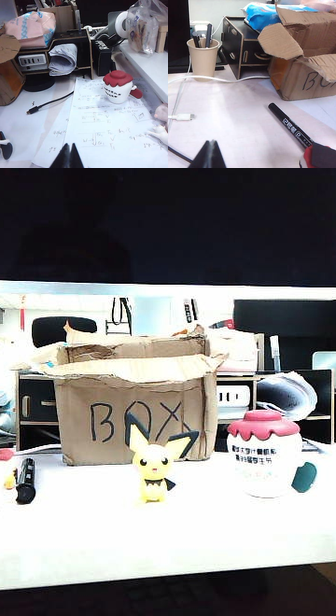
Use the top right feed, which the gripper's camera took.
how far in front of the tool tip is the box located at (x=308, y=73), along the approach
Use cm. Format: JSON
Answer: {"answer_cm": 23.6}
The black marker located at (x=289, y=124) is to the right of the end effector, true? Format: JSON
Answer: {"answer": true}
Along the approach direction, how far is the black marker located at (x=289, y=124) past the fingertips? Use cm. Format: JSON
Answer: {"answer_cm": 15.9}
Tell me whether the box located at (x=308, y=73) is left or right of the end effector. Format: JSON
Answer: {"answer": "right"}
